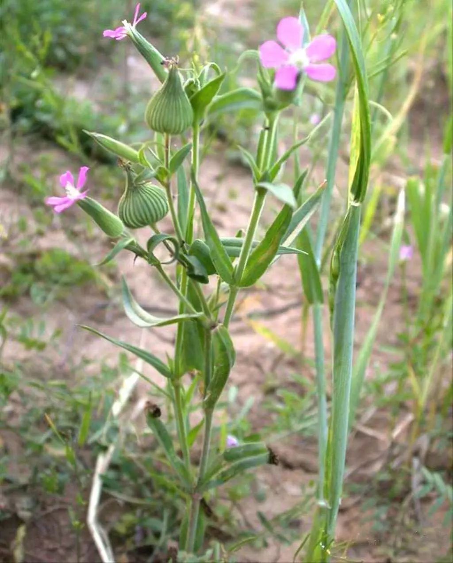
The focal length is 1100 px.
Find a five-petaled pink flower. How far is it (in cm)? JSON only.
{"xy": [297, 55], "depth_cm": 29.6}
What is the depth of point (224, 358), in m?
0.360
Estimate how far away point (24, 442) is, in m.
0.478
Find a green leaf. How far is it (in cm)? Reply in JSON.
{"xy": [214, 240], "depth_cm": 34.0}
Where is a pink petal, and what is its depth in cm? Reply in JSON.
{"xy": [290, 33], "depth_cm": 30.0}
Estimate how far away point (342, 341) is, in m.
0.382
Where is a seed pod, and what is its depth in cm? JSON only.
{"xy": [170, 106], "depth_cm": 31.3}
